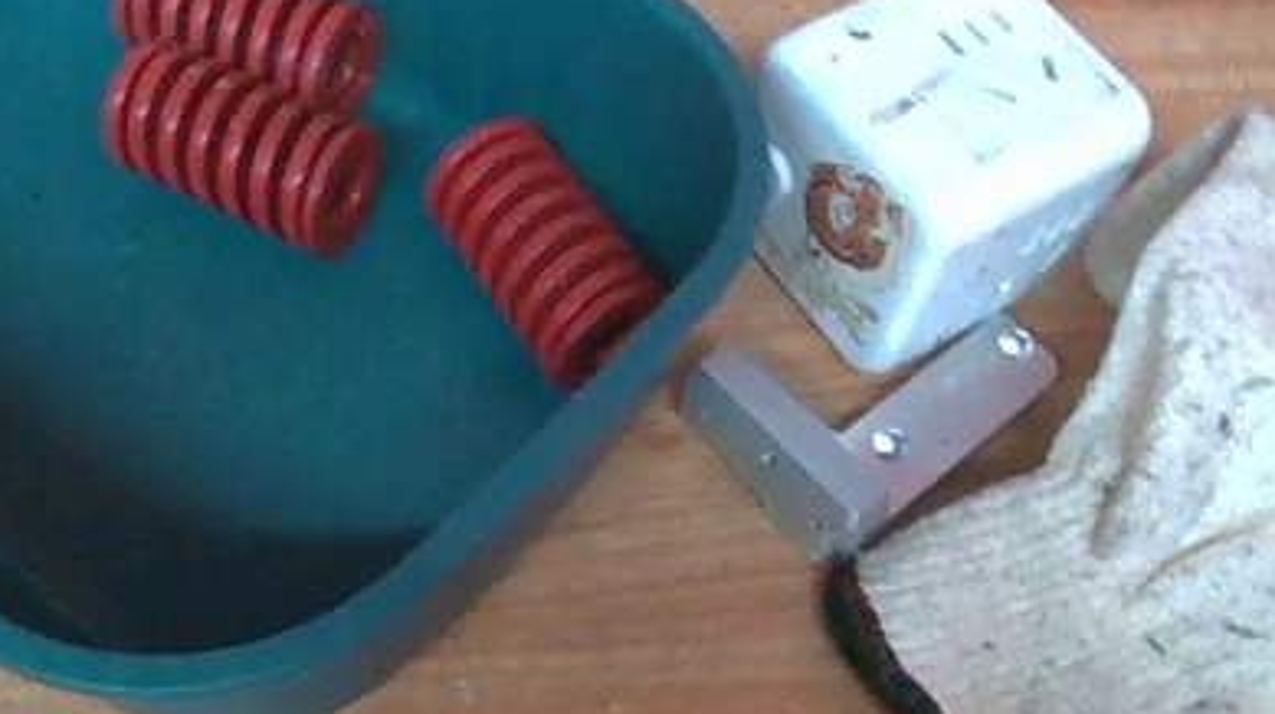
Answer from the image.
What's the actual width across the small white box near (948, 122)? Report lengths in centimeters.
7.5 cm or so.
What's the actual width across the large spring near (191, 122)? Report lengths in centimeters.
2.7 cm or so.
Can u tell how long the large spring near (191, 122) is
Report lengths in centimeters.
Somewhere around 5.6 cm.
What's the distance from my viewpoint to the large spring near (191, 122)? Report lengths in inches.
10.2 in, roughly.
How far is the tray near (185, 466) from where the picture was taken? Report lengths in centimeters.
Approximately 25.2 cm.
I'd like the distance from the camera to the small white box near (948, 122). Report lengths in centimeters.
I'd say 23.6 cm.
